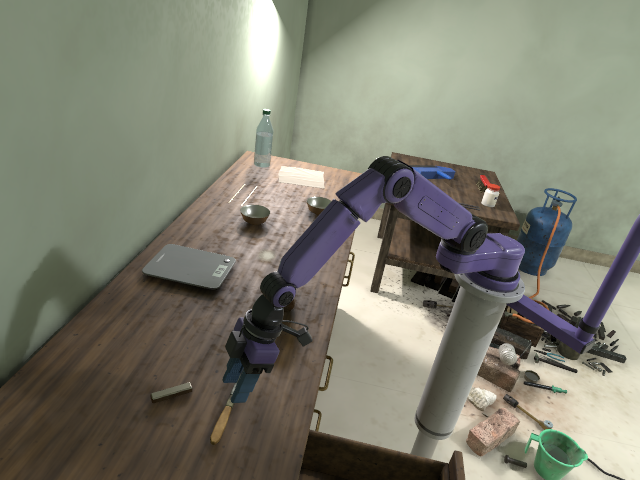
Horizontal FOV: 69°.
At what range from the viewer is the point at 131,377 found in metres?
0.963

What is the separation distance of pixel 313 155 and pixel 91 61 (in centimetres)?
254.6

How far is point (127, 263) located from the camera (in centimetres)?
132.7

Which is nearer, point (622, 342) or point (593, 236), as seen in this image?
point (622, 342)

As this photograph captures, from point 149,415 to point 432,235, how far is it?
2.321 metres

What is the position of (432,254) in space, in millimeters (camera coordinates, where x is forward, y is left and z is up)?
(2716, -657, -85)

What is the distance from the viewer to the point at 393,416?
196.4cm

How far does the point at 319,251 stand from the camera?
2.541 ft

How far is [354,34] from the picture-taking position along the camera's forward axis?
3.049 meters

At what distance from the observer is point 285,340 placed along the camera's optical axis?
3.699 feet

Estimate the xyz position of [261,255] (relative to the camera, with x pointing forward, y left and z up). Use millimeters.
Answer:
(1448, 182, -48)

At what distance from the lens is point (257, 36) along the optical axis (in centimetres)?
209.0

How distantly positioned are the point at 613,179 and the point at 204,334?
3168 millimetres

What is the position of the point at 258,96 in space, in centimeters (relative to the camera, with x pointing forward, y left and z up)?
(231.1, 30.6, 71.3)

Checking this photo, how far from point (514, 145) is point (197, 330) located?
279.0cm

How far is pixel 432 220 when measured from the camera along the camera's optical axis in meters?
0.893

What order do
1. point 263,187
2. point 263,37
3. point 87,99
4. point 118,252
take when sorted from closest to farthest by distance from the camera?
point 87,99 < point 118,252 < point 263,187 < point 263,37

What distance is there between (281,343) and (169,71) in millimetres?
836

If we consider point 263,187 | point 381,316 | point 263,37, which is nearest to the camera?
point 263,187

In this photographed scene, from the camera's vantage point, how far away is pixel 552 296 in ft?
9.848

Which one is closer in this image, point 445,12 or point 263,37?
point 263,37

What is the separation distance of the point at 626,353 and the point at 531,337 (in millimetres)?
584

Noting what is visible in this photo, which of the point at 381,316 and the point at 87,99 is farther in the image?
the point at 381,316
